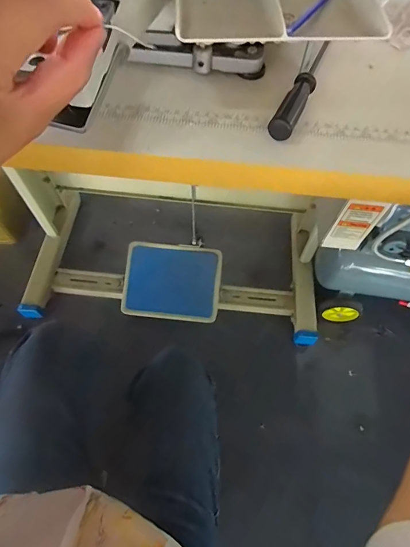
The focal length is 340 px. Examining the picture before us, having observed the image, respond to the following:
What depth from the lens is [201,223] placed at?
1.099 m

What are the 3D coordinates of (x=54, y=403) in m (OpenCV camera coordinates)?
(-0.249, 0.216, 0.573)

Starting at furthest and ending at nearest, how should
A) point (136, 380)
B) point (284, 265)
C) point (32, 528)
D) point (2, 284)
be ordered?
point (2, 284) > point (284, 265) > point (136, 380) > point (32, 528)

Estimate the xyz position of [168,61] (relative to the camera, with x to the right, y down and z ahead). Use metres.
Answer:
(-0.038, -0.221, 0.360)

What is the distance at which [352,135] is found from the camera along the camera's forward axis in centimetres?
34.4

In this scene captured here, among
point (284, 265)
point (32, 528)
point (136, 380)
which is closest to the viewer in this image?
point (32, 528)

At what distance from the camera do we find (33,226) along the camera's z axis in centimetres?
115.5

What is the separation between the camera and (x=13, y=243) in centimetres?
116.0

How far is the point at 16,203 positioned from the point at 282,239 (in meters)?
0.846

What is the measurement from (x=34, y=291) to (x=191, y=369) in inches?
21.75

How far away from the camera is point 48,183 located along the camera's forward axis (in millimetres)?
1005

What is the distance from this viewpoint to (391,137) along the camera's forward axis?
342 mm

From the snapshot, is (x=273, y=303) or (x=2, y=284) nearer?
(x=273, y=303)

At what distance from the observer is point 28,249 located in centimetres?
119.4

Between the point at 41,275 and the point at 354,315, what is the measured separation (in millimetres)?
904

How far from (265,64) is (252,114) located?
69 mm

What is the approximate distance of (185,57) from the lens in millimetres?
363

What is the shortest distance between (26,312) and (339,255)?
2.743 feet

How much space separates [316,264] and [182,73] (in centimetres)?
72.4

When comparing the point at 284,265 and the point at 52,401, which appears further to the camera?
the point at 284,265

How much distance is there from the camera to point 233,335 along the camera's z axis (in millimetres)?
1029

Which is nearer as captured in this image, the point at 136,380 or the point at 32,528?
the point at 32,528

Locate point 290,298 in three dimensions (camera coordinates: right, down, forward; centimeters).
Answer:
(24.8, 7.2, 99.8)
